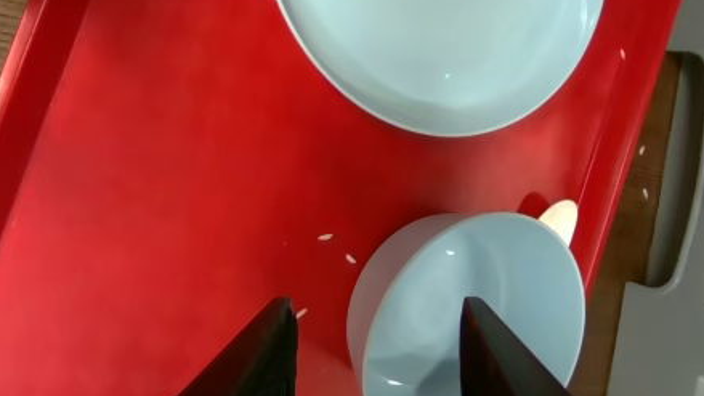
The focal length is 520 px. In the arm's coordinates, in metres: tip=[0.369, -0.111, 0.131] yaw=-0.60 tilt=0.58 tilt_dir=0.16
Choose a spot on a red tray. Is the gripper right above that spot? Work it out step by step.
Red tray: pixel (177, 153)
Where the gripper would land: (239, 195)
Error right in the image ≈ -0.025 m
Error up in the image ≈ 0.019 m
Image right, in the arm's axes = (cos(yaw), sin(yaw)) = (cos(-0.60), sin(-0.60)) = (0.825, -0.565)
Image up, in the arm's axes = (-sin(yaw), cos(yaw)) = (0.565, 0.825)
Move = error right × image right + error up × image up = -0.025 × (0.825, -0.565) + 0.019 × (0.565, 0.825) = (-0.010, 0.030) m
New position = tip + move = (0.369, -0.111) + (-0.010, 0.030) = (0.359, -0.081) m
Distance to move = √((-0.010)² + 0.030²) = 0.032 m
Lined up (within 0.02 m)? 0.032 ≥ 0.02, so no
